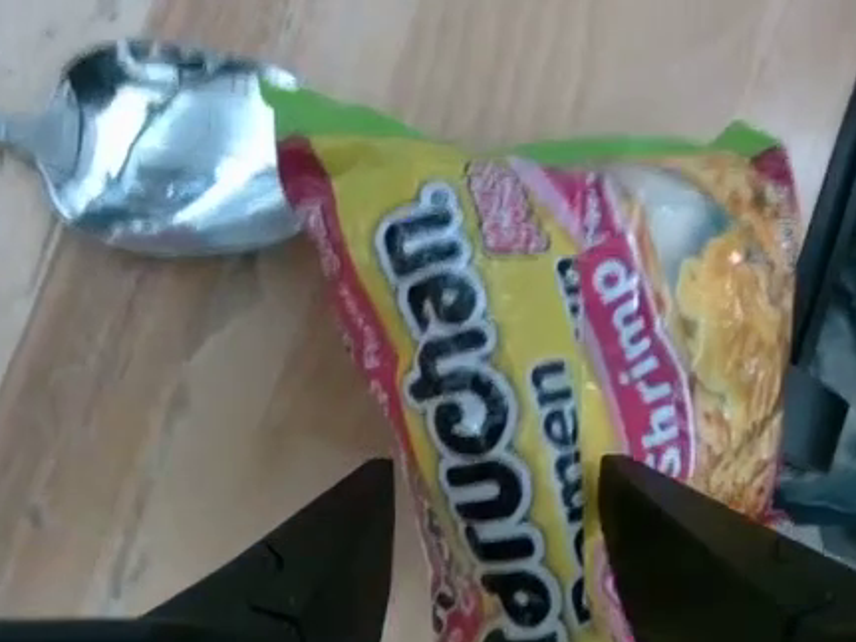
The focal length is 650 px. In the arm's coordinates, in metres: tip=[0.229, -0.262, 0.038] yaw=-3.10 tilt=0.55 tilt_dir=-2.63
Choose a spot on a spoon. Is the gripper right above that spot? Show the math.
Spoon: at (171, 148)
Going straight down, the gripper lands at: (492, 476)
Offset right in the image ≈ -0.045 m
Offset up in the image ≈ 0.058 m
Image right, in the arm's axes = (cos(yaw), sin(yaw)) = (cos(-3.10), sin(-3.10)) = (-0.999, -0.042)
Image up, in the arm's axes = (-sin(yaw), cos(yaw)) = (0.042, -0.999)
Move = offset right * image right + offset up * image up = -0.045 * (-0.999, -0.042) + 0.058 * (0.042, -0.999) = (0.047, -0.056) m
Target = tip + move = (0.229, -0.262) + (0.047, -0.056) = (0.276, -0.318) m
Distance to move = sqrt(0.047^2 + (-0.056)^2) = 0.073 m
Lined up (within 0.02 m)? 0.073 >= 0.02, so no
